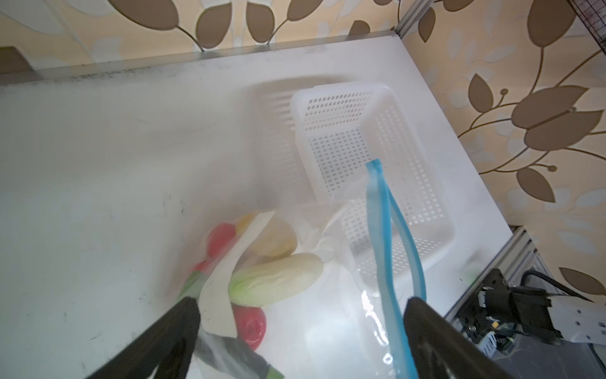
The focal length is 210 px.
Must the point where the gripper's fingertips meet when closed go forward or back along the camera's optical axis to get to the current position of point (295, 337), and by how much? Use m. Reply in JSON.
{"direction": "forward", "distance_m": 0.267}

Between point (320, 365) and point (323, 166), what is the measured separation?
0.346 metres

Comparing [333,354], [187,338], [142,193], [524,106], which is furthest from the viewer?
[524,106]

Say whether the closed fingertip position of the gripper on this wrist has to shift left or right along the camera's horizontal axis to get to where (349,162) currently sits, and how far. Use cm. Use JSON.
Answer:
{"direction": "right", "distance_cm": 11.1}

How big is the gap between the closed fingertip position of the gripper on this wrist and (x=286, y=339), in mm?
322

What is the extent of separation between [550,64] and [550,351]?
67.0 centimetres

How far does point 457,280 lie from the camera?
0.512m

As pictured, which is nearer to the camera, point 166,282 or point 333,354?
point 166,282

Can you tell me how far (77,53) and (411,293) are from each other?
0.760 m

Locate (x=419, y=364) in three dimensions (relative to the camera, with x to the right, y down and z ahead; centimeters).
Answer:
(4.7, 6.5, 8.4)

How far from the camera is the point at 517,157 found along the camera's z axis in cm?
61.9

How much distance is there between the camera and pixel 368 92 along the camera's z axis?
0.454 meters

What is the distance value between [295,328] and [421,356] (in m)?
0.331

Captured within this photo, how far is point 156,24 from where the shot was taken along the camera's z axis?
38.4cm

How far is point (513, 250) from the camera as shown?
0.612 meters

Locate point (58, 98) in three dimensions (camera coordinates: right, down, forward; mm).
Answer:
(-397, -138, 342)

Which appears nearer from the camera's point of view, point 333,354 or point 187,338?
point 187,338

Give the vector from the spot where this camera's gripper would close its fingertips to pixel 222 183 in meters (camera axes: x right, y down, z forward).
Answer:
(-0.146, -0.061, 0.296)

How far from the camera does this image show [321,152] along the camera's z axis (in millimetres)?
475

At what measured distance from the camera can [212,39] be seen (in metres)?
0.459

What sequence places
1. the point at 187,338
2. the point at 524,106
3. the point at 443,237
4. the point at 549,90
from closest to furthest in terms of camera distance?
the point at 187,338
the point at 443,237
the point at 549,90
the point at 524,106

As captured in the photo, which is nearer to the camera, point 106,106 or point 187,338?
point 187,338

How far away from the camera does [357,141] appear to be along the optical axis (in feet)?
1.707

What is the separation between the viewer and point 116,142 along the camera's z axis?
35.1 centimetres

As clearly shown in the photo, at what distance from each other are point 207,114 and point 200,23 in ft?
0.561

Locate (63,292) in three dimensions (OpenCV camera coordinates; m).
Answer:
(-0.321, 0.130, 0.282)

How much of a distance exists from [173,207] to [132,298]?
0.436 feet
